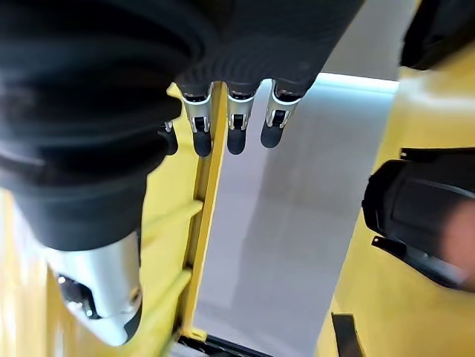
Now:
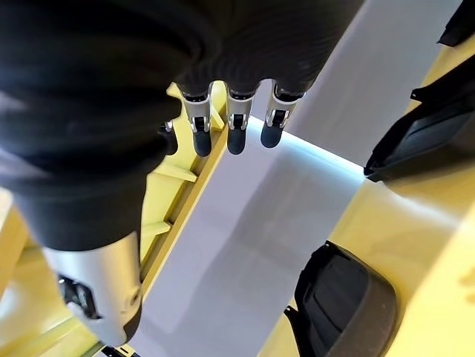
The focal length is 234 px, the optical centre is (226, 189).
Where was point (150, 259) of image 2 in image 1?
[192, 242]
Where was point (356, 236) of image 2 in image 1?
[423, 140]
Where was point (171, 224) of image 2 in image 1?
[202, 201]
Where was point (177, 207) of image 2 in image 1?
[202, 182]
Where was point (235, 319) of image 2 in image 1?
[289, 275]
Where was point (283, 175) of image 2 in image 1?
[294, 117]
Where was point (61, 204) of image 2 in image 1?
on the gripper
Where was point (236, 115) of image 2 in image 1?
on the gripper
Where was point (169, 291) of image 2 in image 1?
[215, 269]
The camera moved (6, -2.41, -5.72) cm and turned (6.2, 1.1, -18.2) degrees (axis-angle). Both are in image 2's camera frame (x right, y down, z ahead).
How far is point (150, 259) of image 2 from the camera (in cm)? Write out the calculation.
Match in image 1: (192, 242)
Lens distortion: small
Without the rotation = (192, 242) rotated by (-6.2, -1.1, 18.2) degrees = (167, 255)
Parallax in x = 167 - 150 = 17 px
Pixels from centre = 167 - 226 = -59 px
Depth = (focal length * move right - pixels from centre * move ahead) / parallax = (234 * 6 - (-59) * (-5.72)) / 17 = (1404 - 337.48) / 17 = 1066.52 / 17 = 62.7 cm
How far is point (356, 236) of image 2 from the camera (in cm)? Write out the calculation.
Match in image 1: (423, 140)
Lens distortion: small
Without the rotation = (423, 140) rotated by (-6.2, -1.1, 18.2) degrees = (416, 228)
Parallax in x = 416 - 356 = 60 px
Pixels from centre = 416 - 226 = 190 px
Depth = (focal length * move right - pixels from centre * move ahead) / parallax = (234 * 6 - 190 * (-5.72)) / 60 = (1404 - (-1086.8)) / 60 = 2490.8 / 60 = 41.5 cm
